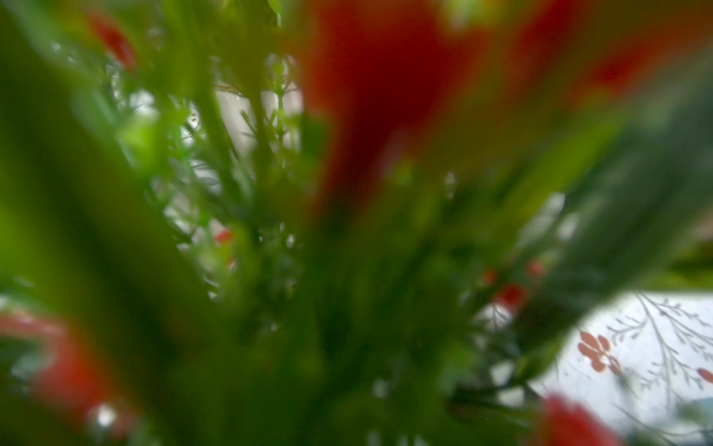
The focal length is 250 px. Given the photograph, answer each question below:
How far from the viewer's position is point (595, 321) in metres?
0.139

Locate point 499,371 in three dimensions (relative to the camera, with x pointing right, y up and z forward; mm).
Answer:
(51, -47, 84)

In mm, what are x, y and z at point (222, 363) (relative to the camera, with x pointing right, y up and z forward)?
(-28, -30, 55)

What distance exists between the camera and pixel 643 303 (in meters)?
0.142

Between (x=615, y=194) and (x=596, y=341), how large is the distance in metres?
0.125

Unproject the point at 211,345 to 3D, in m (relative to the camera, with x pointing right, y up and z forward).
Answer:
(-0.029, -0.025, 0.054)

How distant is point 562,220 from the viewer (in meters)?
0.075

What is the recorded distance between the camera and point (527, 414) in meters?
0.071

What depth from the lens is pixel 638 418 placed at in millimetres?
118

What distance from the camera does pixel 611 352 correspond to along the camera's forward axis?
0.132 metres

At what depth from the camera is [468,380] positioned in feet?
0.319

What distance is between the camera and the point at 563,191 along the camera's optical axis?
6.4cm

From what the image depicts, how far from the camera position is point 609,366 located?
128 mm

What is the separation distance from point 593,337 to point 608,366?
0.043 feet
